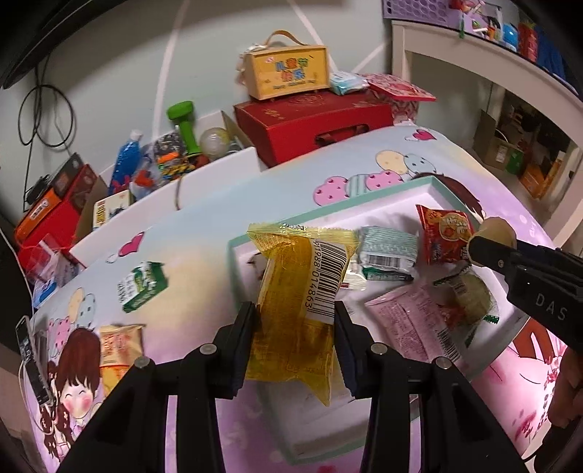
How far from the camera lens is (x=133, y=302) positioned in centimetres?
22.3

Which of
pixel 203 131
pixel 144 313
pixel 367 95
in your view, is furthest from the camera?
pixel 203 131

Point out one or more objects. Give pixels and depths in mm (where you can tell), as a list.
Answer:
- yellow see-through packet (302, 277)
- red packet (443, 233): 194 mm
- orange packet (118, 349): 170 mm
- green dumbbell (186, 124): 461 mm
- yellow handled box (288, 73): 422 mm
- red gift box (313, 124): 395 mm

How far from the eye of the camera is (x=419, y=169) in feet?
0.997

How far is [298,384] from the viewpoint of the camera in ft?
0.562

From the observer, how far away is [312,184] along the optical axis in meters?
0.322

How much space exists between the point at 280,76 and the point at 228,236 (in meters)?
0.431

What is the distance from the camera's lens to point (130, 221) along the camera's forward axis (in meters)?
0.310

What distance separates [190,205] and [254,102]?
0.359 metres

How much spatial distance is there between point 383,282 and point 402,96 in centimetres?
49.2

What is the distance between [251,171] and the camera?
0.360 m

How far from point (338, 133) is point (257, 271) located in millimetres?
370

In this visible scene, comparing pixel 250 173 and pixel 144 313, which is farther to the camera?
pixel 250 173

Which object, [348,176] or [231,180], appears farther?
[231,180]

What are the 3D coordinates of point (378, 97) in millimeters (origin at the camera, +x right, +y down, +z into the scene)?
(233, -404, 457)

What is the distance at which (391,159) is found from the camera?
1.081 ft

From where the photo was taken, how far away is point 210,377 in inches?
2.50

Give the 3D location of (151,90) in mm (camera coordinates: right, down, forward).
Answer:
(-354, -410, 378)
